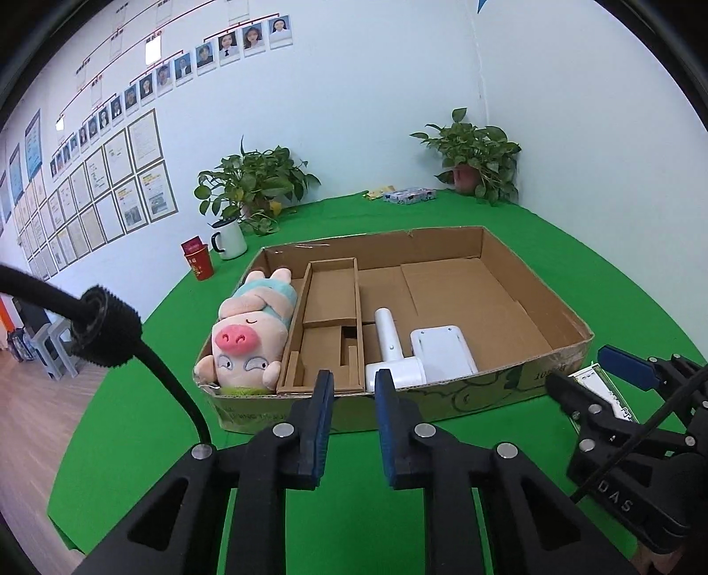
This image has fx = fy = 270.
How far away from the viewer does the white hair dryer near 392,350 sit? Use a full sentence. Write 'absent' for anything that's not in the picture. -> In this image, the depth of the white hair dryer near 392,350 is roughly 289mm.
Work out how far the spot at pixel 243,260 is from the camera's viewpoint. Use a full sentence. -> The camera sees the spot at pixel 243,260 at a depth of 704mm.
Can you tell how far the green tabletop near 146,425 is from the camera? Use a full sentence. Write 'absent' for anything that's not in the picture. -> The camera sees the green tabletop near 146,425 at a depth of 267mm.
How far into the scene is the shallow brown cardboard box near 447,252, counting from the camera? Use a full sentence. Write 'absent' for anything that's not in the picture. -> The range from the camera to the shallow brown cardboard box near 447,252 is 512mm.
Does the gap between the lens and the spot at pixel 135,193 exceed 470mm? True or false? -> True
